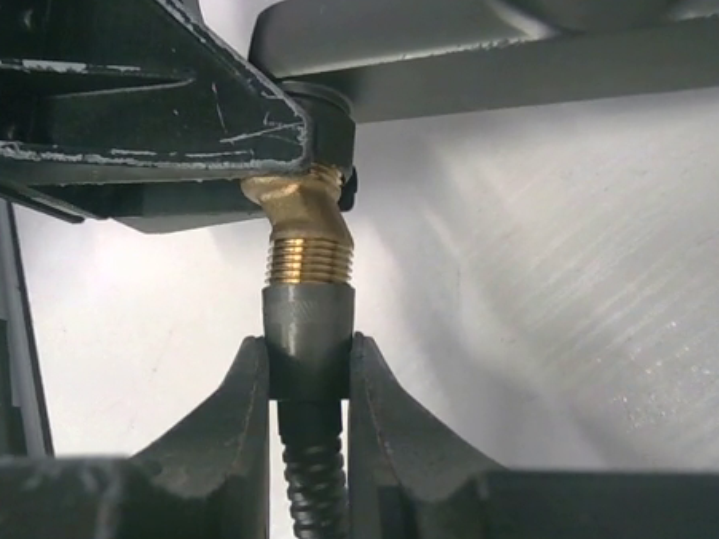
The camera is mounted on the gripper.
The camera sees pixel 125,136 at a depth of 15 centimeters.
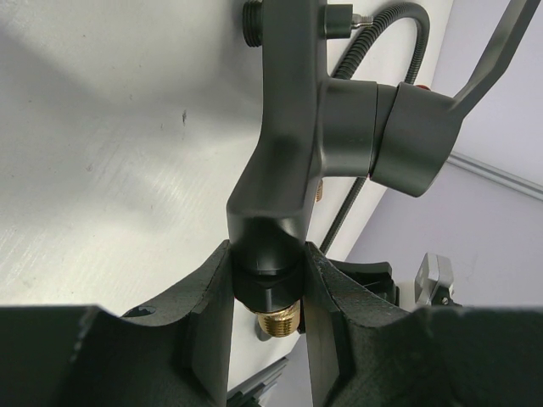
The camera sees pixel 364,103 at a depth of 14 centimeters.
